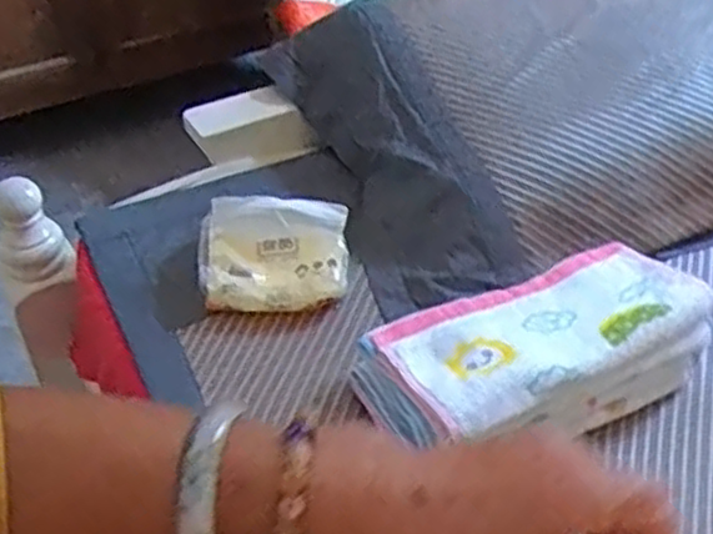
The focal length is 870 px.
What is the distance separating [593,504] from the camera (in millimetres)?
311

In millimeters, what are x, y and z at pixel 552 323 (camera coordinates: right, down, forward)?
(150, 44, 668)

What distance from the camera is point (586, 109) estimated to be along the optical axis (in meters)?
0.846

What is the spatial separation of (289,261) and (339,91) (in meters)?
0.211

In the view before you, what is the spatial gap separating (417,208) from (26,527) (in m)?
0.556

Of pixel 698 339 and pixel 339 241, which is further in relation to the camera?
pixel 339 241

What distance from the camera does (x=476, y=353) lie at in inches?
25.01

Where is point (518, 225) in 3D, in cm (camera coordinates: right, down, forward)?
(14.4, -3.7, 77.2)

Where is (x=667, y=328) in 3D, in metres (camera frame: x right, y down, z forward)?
(0.233, 0.046, 0.653)

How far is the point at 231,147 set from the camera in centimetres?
89.3

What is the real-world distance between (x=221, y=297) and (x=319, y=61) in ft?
0.976

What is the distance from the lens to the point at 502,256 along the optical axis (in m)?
0.764

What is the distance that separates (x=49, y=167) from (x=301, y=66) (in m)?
0.962

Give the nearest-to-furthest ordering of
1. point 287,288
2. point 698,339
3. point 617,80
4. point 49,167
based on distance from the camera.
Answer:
1. point 698,339
2. point 287,288
3. point 617,80
4. point 49,167

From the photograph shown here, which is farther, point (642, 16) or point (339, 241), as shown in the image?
point (642, 16)

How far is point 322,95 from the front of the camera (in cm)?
89.2

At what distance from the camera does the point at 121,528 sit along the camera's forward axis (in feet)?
1.065

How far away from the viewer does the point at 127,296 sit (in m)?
0.813

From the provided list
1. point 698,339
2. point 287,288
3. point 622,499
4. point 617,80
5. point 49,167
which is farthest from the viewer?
point 49,167

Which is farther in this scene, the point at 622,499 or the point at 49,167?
the point at 49,167

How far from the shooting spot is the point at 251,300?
0.736 meters

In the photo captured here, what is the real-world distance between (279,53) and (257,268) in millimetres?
276

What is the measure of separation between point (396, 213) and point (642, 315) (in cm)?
26.0
